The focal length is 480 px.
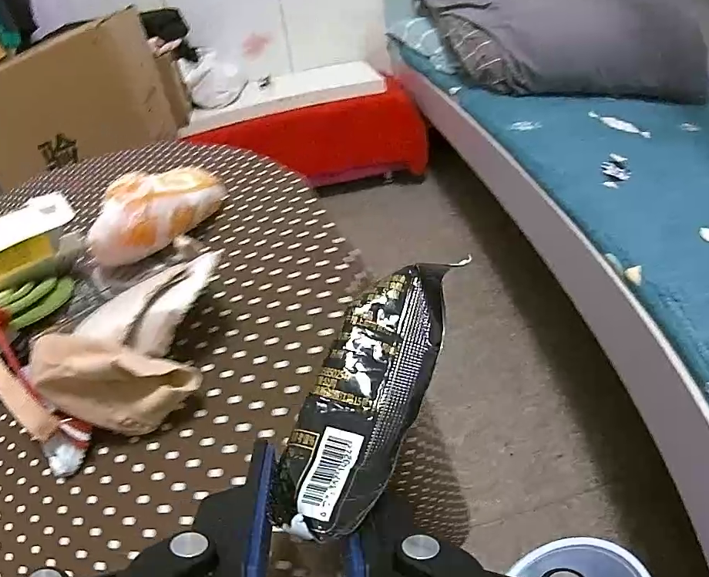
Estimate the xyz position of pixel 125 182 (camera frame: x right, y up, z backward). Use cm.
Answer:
(-12.4, 6.1, -23.7)

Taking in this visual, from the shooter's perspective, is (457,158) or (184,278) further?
(457,158)

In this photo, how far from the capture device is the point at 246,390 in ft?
0.68

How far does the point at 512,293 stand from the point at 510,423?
0.40 m

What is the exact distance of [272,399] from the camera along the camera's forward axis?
0.20m

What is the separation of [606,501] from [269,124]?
135.6 centimetres

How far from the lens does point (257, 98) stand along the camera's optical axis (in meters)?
1.47

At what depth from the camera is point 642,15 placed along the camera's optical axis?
1.06 m

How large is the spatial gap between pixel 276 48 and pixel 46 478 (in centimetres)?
172.5

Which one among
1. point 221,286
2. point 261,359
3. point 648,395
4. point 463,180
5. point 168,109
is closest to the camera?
point 261,359

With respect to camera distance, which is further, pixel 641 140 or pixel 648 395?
pixel 641 140

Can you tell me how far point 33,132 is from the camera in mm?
921

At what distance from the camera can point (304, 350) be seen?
8.73 inches

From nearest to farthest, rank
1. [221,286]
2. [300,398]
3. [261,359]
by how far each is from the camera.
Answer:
[300,398], [261,359], [221,286]

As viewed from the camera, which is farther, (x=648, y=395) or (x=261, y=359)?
(x=648, y=395)

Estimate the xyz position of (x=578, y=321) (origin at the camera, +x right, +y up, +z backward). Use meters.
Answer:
(0.578, -0.072, -1.129)

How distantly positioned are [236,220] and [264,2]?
1.53 m

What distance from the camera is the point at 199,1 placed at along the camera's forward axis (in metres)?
1.41

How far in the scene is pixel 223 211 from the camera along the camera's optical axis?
0.33 meters

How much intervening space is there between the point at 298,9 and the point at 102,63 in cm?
88.2

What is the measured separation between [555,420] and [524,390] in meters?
0.10

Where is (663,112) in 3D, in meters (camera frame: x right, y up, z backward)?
(0.914, 0.534, -1.112)

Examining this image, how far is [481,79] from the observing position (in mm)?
1163
